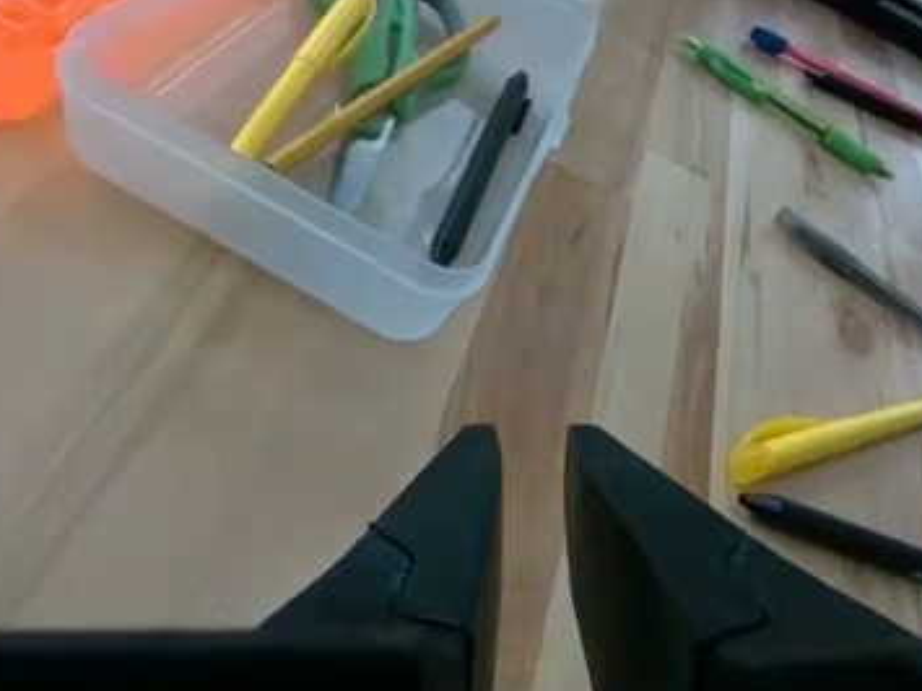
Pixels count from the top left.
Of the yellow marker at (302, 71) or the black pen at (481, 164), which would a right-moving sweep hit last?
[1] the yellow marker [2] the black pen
2
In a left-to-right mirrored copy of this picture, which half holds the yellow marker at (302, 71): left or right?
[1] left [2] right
2
